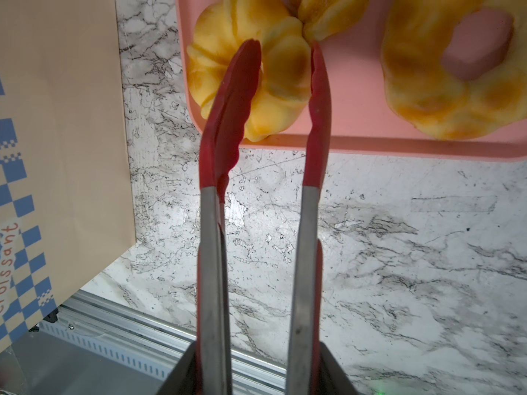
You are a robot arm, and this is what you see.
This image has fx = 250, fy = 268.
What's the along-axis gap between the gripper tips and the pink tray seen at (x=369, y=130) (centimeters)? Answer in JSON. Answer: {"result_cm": 13.6}
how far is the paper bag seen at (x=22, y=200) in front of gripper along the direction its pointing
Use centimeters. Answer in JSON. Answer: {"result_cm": 9.2}
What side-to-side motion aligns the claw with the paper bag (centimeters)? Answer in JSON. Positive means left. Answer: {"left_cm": 15.5}
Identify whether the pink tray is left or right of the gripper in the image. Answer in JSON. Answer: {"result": "right"}
